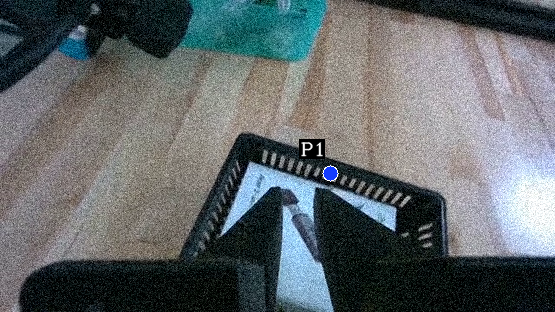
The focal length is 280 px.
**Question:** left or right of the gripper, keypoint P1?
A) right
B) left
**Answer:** A) right

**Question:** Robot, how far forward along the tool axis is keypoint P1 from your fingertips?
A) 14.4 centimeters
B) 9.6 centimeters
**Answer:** B) 9.6 centimeters

